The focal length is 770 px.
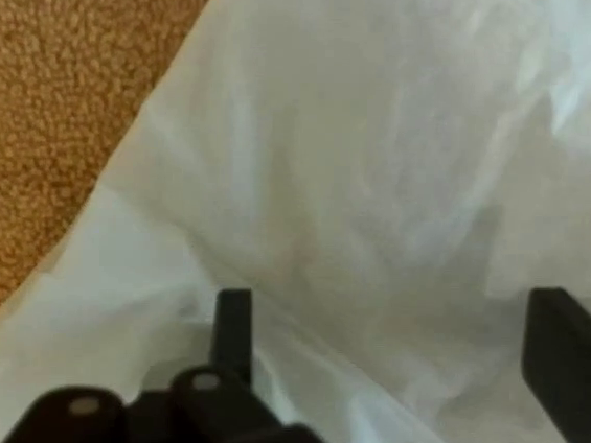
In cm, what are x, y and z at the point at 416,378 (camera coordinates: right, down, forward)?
(2.8, 3.6, 17.8)

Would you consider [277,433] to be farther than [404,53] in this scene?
No

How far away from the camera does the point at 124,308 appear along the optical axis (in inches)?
6.79

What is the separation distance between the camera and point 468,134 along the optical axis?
0.527ft

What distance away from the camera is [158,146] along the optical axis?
0.17 metres

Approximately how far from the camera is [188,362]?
172 millimetres

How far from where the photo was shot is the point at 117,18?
0.528 feet

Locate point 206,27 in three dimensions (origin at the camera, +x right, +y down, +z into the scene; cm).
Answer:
(-1.9, -4.1, 16.1)

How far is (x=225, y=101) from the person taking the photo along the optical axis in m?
0.16

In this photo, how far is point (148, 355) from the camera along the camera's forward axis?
0.17m

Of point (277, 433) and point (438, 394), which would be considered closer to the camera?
point (277, 433)

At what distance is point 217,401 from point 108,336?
64 millimetres

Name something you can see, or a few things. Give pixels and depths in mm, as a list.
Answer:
- white cloth (396, 120): 161 mm

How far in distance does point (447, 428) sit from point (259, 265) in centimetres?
5.8

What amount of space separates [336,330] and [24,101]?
0.284ft

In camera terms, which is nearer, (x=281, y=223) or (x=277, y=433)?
(x=277, y=433)

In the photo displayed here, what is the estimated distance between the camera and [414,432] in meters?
0.18
